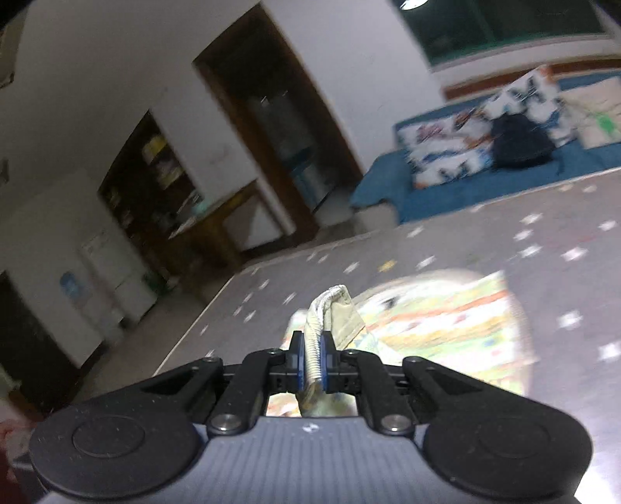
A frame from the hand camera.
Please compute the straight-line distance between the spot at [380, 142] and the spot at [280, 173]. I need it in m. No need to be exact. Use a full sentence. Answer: The distance separating the spot at [380, 142] and the spot at [280, 173] is roughly 1.0 metres.
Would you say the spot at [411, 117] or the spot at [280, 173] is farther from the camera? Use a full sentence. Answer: Of the spot at [411, 117] and the spot at [280, 173], the one with the larger depth is the spot at [280, 173].
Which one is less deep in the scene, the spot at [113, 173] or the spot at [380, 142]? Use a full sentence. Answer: Between the spot at [113, 173] and the spot at [380, 142], the one more in the foreground is the spot at [380, 142].
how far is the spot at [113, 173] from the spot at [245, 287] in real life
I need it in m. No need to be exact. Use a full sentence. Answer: From the spot at [245, 287] to the spot at [113, 173] it is 4.2 metres.
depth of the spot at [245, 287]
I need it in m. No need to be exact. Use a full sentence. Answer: The range from the camera to the spot at [245, 287] is 0.7 metres.
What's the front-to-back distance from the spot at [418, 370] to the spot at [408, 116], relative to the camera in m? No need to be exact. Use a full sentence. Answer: The spot at [408, 116] is farther from the camera than the spot at [418, 370] by 1.6 metres.
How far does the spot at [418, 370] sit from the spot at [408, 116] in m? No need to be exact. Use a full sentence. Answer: In the real scene, the spot at [408, 116] and the spot at [418, 370] are separated by 2.0 metres, point to point.
